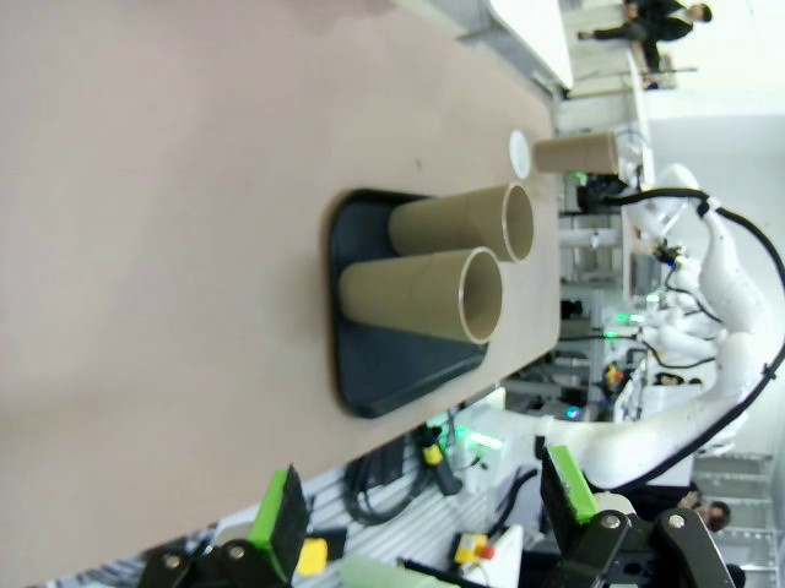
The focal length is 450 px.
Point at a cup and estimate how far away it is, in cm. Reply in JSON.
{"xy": [437, 294], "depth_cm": 37.8}
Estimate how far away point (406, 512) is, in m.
0.833
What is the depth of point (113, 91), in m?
0.273
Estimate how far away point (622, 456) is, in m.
0.749
